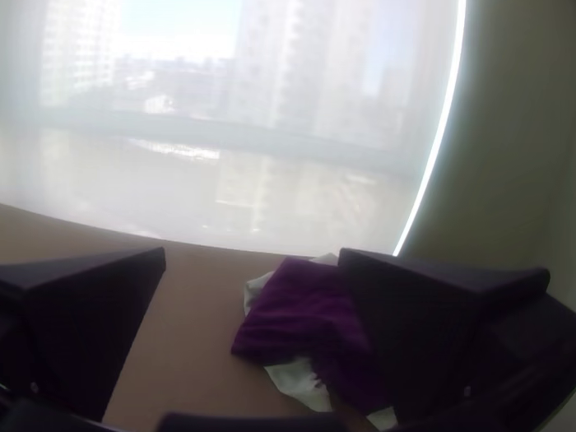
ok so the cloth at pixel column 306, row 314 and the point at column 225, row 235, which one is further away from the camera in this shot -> The point at column 225, row 235.
